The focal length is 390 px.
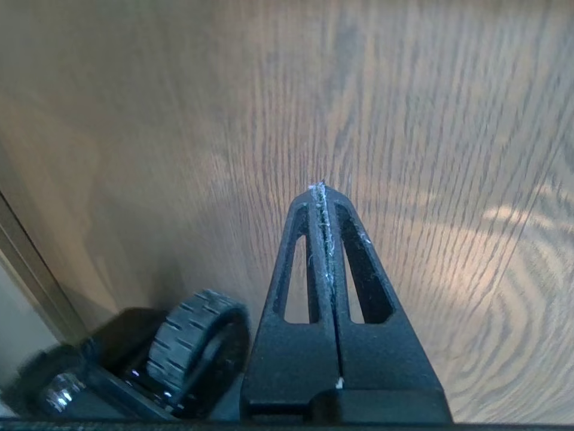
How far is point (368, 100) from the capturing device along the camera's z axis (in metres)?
0.26

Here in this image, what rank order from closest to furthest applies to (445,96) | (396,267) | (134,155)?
(445,96)
(396,267)
(134,155)

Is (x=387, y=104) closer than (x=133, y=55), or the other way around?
(x=387, y=104)

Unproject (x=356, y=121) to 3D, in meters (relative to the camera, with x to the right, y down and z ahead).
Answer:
(0.049, -0.067, 0.275)

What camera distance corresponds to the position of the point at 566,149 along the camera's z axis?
0.21 m

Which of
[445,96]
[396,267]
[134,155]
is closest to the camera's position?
[445,96]

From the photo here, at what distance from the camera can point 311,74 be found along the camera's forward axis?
0.898ft

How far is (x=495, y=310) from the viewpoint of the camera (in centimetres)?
29.8

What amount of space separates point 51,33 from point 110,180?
0.598ft

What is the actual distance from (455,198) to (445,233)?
0.03 m

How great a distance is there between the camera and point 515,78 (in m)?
0.21

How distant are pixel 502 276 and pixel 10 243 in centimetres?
96.3

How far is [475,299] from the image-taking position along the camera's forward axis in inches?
11.90

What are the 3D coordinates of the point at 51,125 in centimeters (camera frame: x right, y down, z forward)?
(-31.9, -12.2, 52.0)

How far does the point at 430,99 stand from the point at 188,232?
1.105 ft

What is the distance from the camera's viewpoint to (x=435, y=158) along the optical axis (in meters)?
0.26

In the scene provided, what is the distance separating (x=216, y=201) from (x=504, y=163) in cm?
27.5

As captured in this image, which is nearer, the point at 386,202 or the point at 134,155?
the point at 386,202

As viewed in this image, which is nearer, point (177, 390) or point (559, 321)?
point (559, 321)

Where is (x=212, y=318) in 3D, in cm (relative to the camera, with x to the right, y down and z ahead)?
(-8.4, 11.7, 43.8)

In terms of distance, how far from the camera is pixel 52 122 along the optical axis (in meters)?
0.51

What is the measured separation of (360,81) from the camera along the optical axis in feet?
0.84

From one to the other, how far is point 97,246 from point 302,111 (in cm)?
52.4
